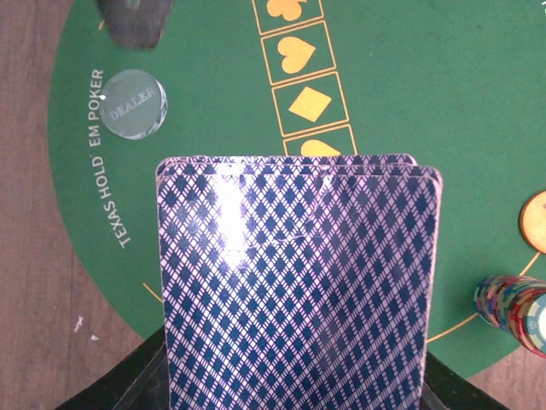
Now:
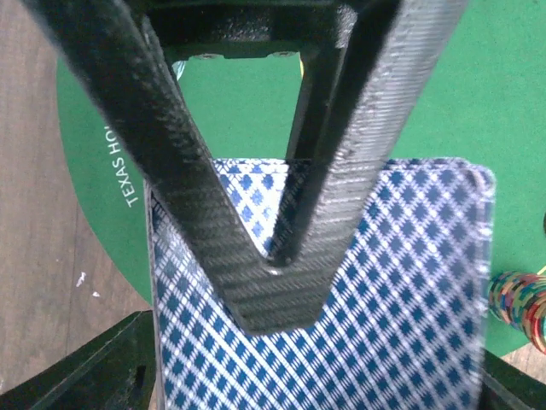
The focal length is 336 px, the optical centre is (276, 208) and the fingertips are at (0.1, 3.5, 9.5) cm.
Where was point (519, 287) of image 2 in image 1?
[502, 289]
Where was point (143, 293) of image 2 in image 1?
[141, 332]
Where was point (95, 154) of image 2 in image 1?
[86, 199]
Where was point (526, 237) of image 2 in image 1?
[504, 242]
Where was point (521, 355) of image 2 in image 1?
[517, 358]
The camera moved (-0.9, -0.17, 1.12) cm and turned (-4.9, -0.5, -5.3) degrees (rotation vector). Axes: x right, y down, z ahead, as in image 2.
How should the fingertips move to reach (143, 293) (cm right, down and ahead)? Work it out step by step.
Match in image 1: (141, 332)
Lens distortion: small
Without the rotation = (141, 332) rotated by (4.9, 0.5, 5.3) degrees = (139, 288)
Disparity in y = 288 - 293 = -5 px, too small to triangulate
Depth by eye: about 28.6 cm
Right of the camera = (x - centre x) * depth / focal length = (143 - 276) * 28.6 / 336 = -11.3 cm
Down from the camera = (y - centre y) * depth / focal length = (293 - 208) * 28.6 / 336 = 7.2 cm
Offset = (right, down, depth) - fingertips = (-11.3, 7.2, 28.6) - (0.1, 3.5, 9.5) = (-11.4, 3.7, 19.1) cm
If I closed now, would that point be between the fingertips? no
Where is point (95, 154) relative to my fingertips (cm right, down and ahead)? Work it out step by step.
Match in image 1: (86, 199)
Lens distortion: small
Without the rotation = (86, 199) rotated by (4.9, 0.5, 5.3) degrees = (91, 153)
Disparity in x = 91 - 95 = -4 px, too small to triangulate
Depth by eye: about 28.9 cm
Right of the camera: about -15.8 cm
Down from the camera: about -4.7 cm
Offset = (right, down, depth) - fingertips = (-15.8, -4.7, 28.9) - (0.1, 3.5, 9.5) = (-15.9, -8.2, 19.4) cm
If I closed now, would that point be between the fingertips? no
